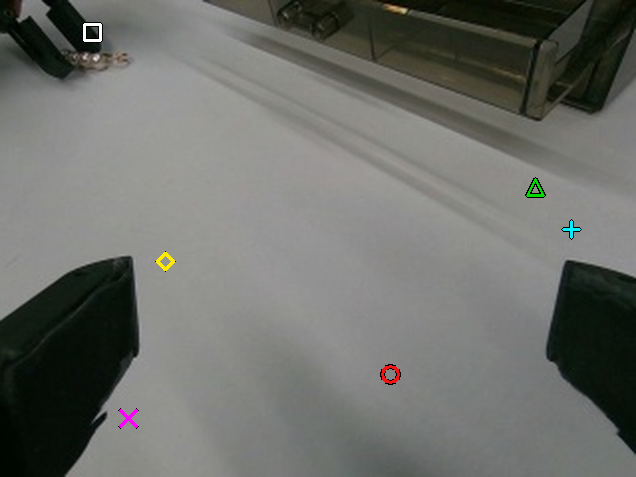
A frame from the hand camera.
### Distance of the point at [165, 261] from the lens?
about 19.8 cm

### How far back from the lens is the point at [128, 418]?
about 15.7 cm

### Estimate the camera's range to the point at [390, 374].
about 15.0 cm

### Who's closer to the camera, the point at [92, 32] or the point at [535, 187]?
the point at [535, 187]

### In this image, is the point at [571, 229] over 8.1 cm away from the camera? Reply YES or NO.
YES

